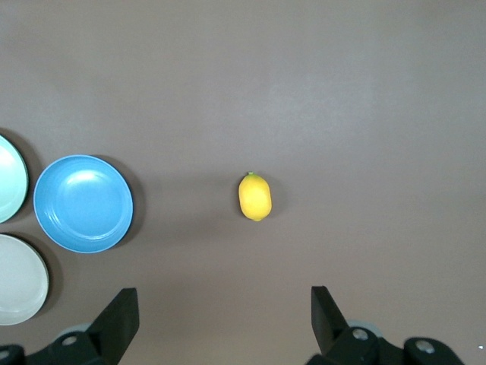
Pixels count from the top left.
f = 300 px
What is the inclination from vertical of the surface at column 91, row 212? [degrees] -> 89 degrees
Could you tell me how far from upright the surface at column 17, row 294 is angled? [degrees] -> 88 degrees
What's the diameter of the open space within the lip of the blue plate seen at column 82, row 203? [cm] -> 18.0 cm
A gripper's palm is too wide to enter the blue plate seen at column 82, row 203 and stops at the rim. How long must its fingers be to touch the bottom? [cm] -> 1.6 cm
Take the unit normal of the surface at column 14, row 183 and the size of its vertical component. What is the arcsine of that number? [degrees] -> 88 degrees
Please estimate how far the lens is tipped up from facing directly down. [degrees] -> 8 degrees
